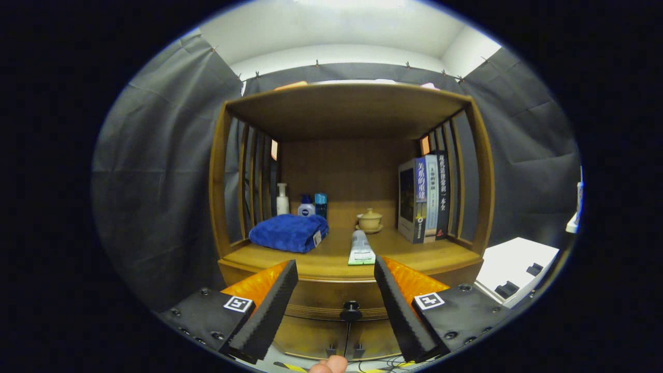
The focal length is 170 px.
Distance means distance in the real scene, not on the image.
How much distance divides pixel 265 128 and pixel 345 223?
48.5 cm

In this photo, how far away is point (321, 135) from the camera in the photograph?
23.23 inches

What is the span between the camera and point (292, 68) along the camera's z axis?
1103 mm

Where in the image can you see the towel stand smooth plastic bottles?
(305, 206)

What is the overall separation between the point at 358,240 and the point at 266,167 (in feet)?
1.33

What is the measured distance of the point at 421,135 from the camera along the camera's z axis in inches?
21.30

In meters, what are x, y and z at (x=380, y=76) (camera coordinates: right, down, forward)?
(0.364, -1.063, 1.004)

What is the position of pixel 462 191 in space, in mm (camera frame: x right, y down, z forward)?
(322, -6, 341)

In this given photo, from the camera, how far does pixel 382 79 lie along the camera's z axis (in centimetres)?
100.4

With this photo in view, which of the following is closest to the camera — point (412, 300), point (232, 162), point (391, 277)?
point (412, 300)

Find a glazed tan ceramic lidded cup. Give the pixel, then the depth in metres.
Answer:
[369,219], 0.528 metres

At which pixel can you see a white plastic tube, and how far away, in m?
(360, 247), 0.354 m

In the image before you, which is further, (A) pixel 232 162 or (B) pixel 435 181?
(A) pixel 232 162

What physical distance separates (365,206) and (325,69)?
4.421 ft

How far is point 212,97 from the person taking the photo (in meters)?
0.78

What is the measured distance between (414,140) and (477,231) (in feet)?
1.56

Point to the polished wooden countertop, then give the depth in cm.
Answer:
(414, 254), 33.6 cm

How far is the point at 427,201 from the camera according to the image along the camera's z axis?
15.36 inches

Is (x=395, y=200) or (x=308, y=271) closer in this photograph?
(x=308, y=271)

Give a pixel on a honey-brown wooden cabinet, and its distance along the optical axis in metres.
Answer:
(347, 112), 0.395 metres

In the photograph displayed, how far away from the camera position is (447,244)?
35.4 cm

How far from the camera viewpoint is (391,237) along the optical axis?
483 millimetres

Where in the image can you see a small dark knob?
[351,312]
